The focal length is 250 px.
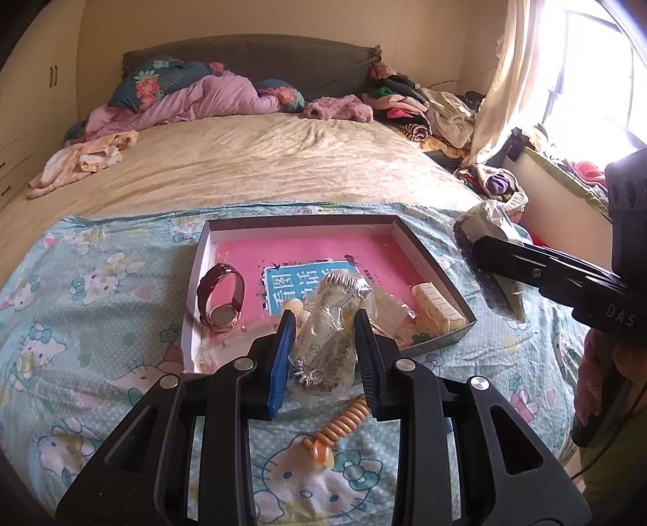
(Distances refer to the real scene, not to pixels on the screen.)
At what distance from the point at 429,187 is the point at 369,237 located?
0.389 metres

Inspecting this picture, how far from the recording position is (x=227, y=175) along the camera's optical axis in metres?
0.525

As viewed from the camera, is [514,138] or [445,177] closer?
[445,177]

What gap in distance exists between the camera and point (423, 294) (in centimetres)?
26.6

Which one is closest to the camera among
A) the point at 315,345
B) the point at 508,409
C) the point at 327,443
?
the point at 508,409

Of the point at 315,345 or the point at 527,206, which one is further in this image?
the point at 527,206

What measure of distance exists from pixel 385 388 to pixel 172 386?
69 millimetres

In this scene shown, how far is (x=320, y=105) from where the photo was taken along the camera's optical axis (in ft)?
4.108

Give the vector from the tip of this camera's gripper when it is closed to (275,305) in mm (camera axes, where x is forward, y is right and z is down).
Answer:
(139, -53, 17)

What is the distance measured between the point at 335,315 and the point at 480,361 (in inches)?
9.22

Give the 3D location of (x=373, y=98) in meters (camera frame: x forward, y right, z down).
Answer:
(1.555, 0.372, -1.193)

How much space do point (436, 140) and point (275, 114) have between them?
42.61 inches

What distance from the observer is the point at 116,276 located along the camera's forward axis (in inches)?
9.83

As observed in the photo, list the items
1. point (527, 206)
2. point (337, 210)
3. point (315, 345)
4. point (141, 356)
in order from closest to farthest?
point (315, 345) → point (141, 356) → point (337, 210) → point (527, 206)

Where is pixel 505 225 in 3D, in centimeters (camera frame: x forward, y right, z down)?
(11.2, 10.2, -1.9)

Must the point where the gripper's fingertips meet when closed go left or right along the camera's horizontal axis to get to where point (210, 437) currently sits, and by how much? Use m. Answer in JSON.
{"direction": "left", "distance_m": 0.029}

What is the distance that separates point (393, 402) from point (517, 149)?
2154 millimetres

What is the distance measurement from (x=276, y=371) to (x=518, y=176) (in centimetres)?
208.4

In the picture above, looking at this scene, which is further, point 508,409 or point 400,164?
point 400,164

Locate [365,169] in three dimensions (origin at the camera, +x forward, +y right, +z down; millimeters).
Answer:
(678, 121, -256)

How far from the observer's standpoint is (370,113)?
1.292 metres

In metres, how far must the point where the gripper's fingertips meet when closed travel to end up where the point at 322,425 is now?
0.118

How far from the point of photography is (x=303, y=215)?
360 mm

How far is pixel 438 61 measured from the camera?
1631 mm

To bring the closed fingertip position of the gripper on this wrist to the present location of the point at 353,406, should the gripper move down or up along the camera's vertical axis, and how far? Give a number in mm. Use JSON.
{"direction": "down", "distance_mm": 91}

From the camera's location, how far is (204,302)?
20.3 cm

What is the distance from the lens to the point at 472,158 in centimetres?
141.8
